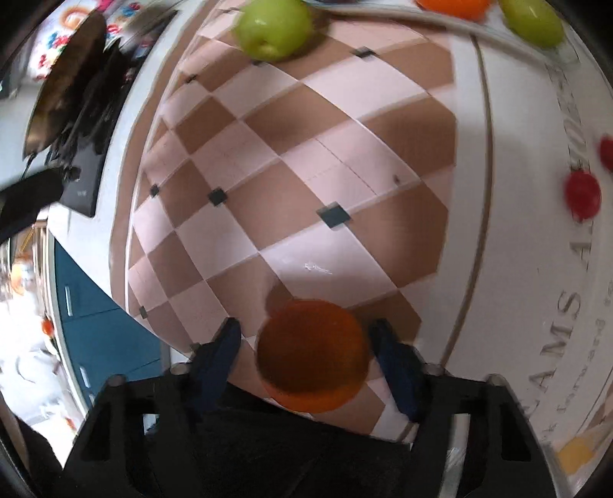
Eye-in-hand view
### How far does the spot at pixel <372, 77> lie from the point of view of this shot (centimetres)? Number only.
11.5

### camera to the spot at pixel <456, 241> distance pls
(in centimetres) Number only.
10.9

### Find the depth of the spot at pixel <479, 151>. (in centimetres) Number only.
9.9

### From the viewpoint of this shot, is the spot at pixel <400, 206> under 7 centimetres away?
No.

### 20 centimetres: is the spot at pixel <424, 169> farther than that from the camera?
No.

